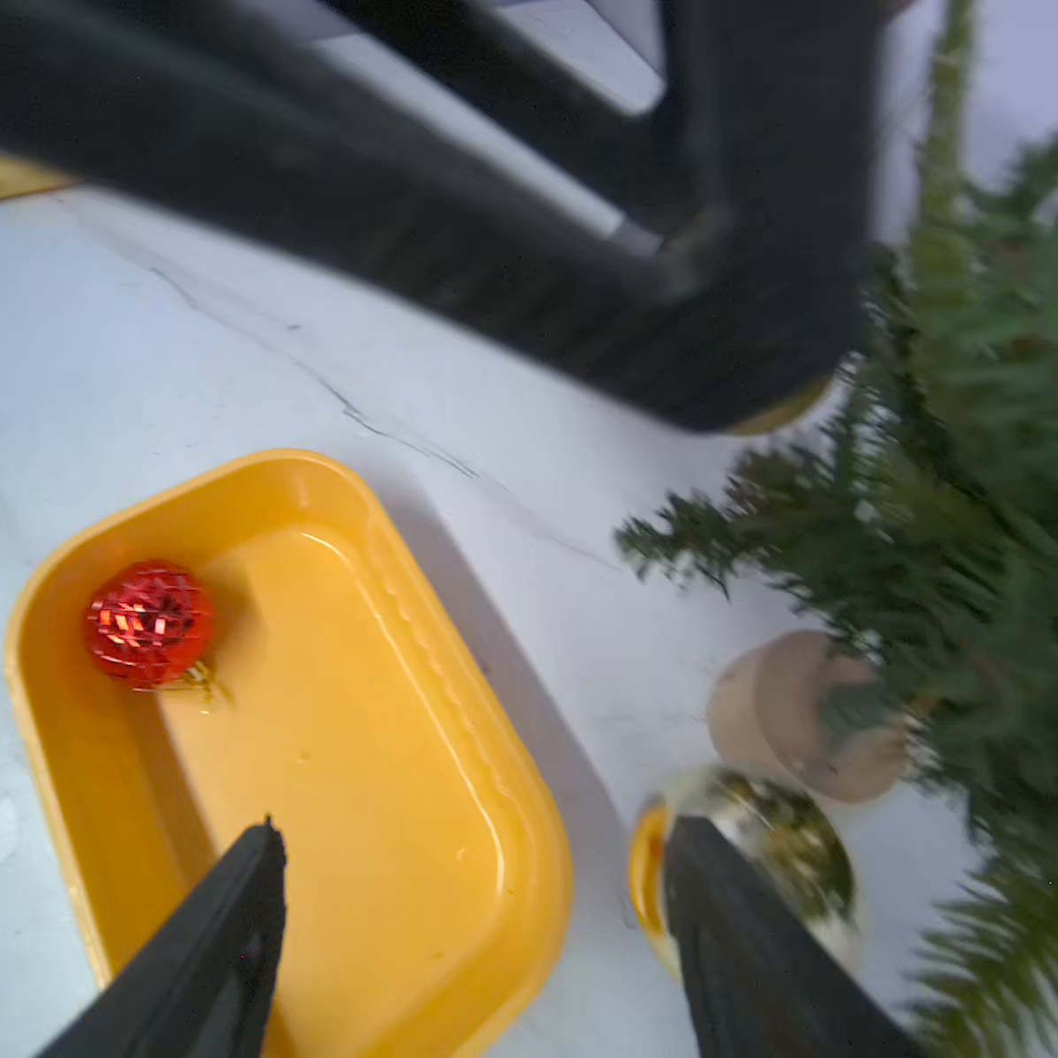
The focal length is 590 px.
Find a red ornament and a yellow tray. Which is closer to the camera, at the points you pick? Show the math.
Red ornament: pixel (154, 614), depth ≈ 26.7 cm
Yellow tray: pixel (353, 736), depth ≈ 30.1 cm
Compare the depths: 26.7 < 30.1
Answer: red ornament
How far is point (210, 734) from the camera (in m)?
0.293
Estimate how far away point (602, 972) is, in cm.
27.4
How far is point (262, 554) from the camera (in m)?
0.333
